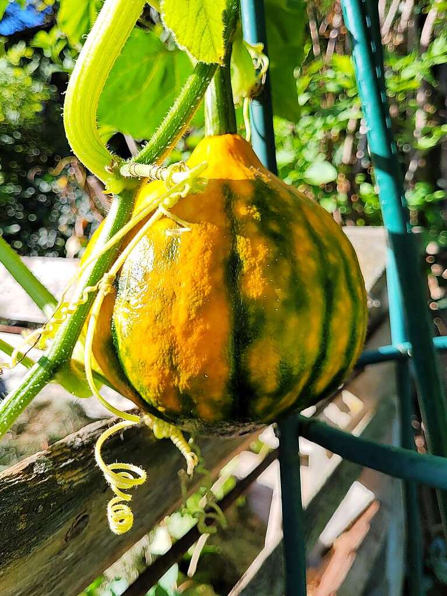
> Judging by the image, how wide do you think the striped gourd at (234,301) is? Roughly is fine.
5 in
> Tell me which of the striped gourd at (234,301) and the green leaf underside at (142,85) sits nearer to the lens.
the striped gourd
